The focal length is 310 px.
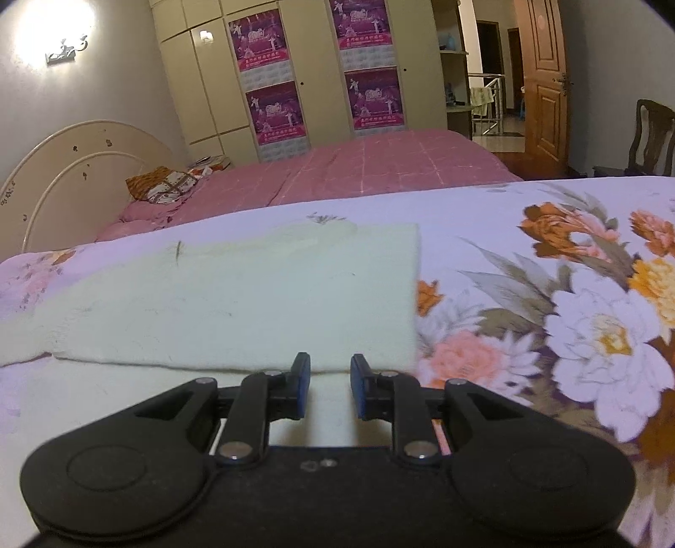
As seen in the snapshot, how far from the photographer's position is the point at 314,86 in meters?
2.013

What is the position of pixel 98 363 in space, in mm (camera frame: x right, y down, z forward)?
(-221, 71, 232)

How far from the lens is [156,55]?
65.77 inches

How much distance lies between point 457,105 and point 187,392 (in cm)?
300.5

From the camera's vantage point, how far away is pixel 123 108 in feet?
4.703

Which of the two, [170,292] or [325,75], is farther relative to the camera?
[325,75]

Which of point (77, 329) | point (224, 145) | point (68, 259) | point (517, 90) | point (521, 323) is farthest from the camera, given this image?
point (517, 90)

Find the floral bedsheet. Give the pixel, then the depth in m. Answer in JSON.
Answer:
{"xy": [548, 295], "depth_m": 0.205}

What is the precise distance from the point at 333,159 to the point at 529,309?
144.5 centimetres

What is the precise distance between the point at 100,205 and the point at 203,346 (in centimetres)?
165.0

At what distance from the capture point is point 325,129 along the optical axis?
2.233 m

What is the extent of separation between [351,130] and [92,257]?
7.346 feet

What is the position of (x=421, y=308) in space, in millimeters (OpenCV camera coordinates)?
(67, 15, 229)

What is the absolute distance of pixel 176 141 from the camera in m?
2.080

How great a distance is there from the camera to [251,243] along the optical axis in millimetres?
338

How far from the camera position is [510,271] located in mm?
235

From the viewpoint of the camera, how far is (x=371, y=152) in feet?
4.778
